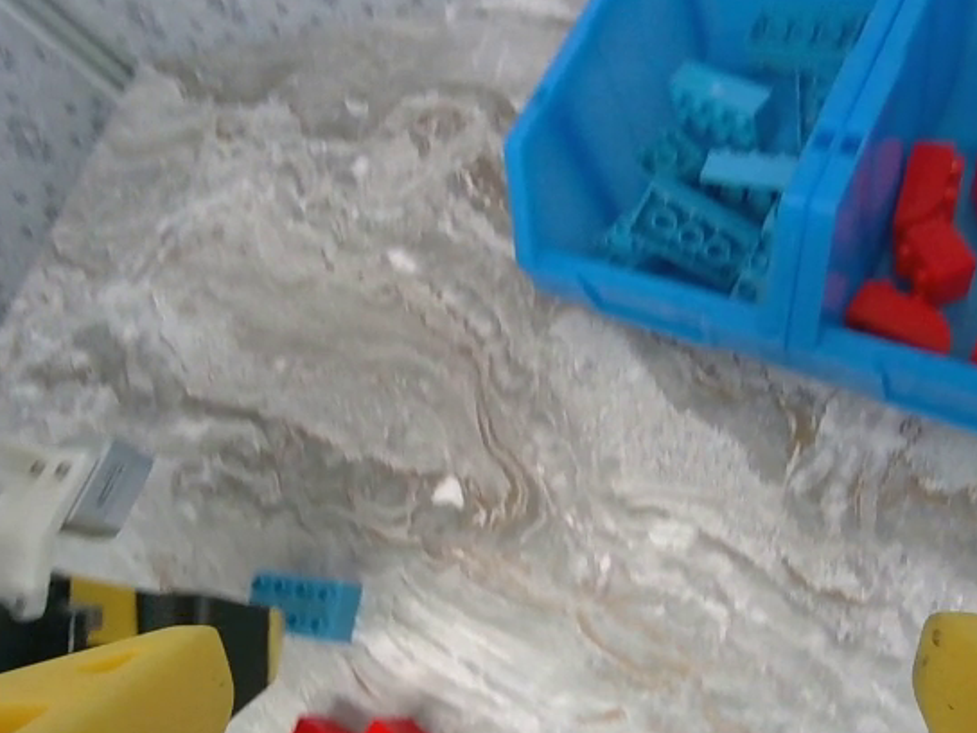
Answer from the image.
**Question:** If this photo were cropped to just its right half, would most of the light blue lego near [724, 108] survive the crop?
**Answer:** Yes.

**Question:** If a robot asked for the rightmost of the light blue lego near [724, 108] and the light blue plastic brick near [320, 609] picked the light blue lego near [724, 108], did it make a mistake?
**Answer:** No.

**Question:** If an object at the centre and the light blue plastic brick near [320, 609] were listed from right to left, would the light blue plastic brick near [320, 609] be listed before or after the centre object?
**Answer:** After.

